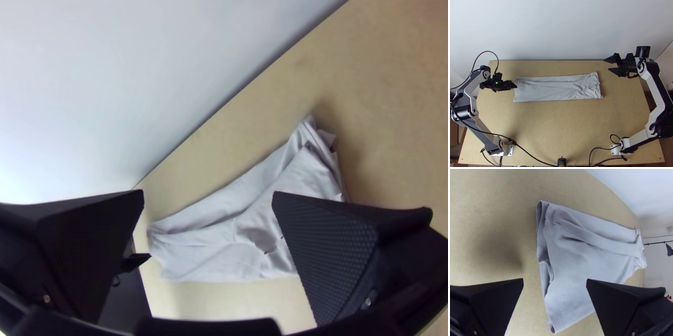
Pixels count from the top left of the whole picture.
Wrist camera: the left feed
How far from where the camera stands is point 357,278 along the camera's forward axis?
1.90 inches

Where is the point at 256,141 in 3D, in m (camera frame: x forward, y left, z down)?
(0.381, -0.058, -0.046)

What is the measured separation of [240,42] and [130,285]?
1.92 metres

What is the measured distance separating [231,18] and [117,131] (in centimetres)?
37.9

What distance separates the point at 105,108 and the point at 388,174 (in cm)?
51.2

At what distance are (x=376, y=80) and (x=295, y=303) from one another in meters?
0.36

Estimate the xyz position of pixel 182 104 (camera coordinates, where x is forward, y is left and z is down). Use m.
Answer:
(0.455, 0.092, -0.141)

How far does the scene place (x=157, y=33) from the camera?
271mm

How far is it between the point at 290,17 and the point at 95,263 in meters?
0.41

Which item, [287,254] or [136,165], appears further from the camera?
[136,165]

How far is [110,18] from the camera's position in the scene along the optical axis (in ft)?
0.70

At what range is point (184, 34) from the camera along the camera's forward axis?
28.6 cm

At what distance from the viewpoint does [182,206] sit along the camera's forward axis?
1.838ft

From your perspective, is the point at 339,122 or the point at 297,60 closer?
the point at 339,122

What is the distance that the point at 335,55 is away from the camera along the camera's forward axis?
0.844 ft

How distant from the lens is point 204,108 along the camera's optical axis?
0.49 meters

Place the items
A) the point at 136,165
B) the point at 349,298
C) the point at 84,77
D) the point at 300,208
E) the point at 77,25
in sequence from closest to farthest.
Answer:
1. the point at 349,298
2. the point at 300,208
3. the point at 77,25
4. the point at 84,77
5. the point at 136,165

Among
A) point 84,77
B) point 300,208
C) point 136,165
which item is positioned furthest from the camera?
point 136,165

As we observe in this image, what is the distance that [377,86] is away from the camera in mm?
216

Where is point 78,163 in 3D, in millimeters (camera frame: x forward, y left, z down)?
(564, 456, 0)

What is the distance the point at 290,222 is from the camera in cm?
9.4

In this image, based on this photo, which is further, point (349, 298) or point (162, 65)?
point (162, 65)

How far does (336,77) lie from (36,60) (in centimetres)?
48.1
